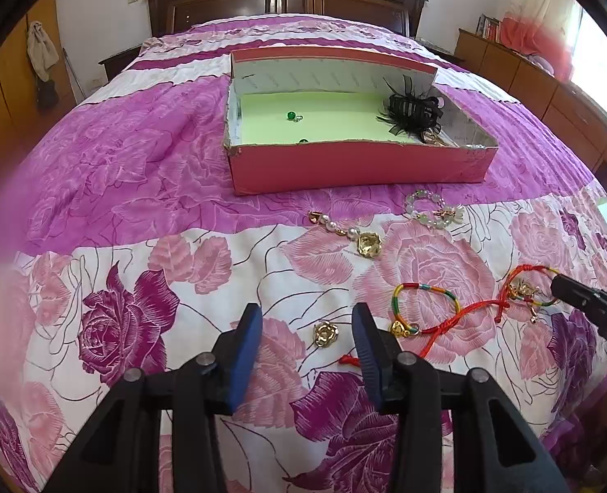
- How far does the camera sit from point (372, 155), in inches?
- 7.0 in
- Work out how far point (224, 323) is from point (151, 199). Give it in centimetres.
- 13.1 cm
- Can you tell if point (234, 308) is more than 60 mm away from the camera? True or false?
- True
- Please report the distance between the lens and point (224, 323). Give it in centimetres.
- 13.4 cm
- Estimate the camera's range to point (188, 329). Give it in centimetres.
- 12.9 cm
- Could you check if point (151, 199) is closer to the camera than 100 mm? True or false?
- False
